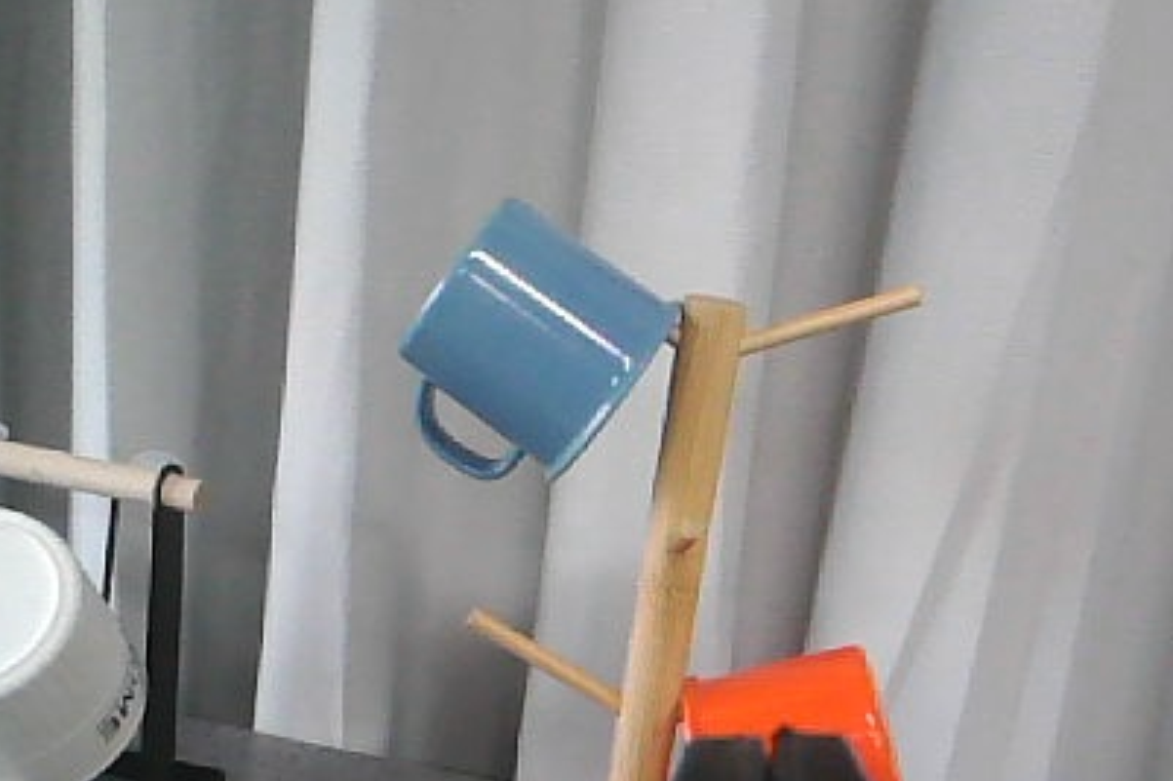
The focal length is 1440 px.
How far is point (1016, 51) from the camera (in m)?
0.579
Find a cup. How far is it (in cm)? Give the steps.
Pixel: (533, 334)
Endpoints: (431, 294), (606, 415)
Apparent span = √((606 - 431)² + (415 - 294)²) = 213 px
Physical span ≈ 6.7 cm
Depth = focal length · physical span / apparent span = 1440 · 6.7 / 213 = 45.3 cm
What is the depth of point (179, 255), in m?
0.685
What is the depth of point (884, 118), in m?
0.623
